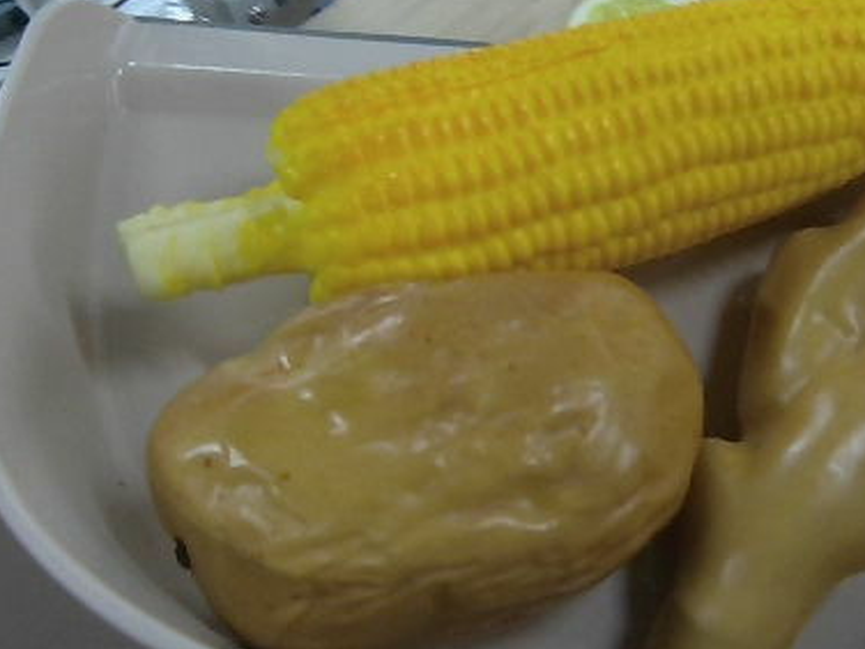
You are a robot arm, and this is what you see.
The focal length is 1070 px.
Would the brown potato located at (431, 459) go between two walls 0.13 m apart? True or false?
True

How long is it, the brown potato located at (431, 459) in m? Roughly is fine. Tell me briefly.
Best guess, 0.08 m.

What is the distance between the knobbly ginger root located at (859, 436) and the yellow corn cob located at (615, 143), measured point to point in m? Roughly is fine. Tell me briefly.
Close to 0.07 m.

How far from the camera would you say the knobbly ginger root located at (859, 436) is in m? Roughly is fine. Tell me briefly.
It's roughly 0.18 m from the lens.

